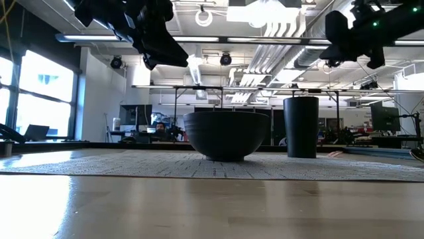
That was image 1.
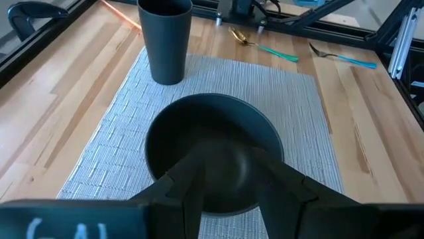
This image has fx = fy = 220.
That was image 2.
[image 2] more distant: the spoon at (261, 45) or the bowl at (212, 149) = spoon
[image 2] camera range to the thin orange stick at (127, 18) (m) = 0.507
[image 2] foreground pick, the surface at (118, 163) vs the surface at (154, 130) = surface at (154, 130)
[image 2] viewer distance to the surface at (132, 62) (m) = 0.415
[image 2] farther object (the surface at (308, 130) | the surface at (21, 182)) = surface at (308, 130)
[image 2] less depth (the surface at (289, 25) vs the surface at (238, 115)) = surface at (238, 115)
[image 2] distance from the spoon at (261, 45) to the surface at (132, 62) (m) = 0.297
